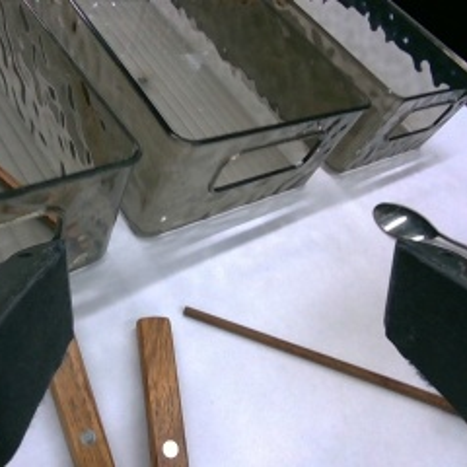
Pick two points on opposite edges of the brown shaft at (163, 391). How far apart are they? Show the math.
True size ≈ 1.4 cm
Endpoints: (145, 394), (178, 390)
Size in the image = √((178 - 145)² + (394 - 390)²) = 33 px
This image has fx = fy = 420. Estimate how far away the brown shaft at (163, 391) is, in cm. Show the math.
Distance = focal length · true size / size in the image = 420 · 1.4 / 33 = 17.8 cm
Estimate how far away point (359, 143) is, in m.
0.316
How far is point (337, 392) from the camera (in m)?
0.224
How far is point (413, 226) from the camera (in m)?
0.327
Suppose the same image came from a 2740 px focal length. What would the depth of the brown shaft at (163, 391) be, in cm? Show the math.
Distance = focal length · true size / size in the image = 2740 · 1.4 / 33 = 116.2 cm
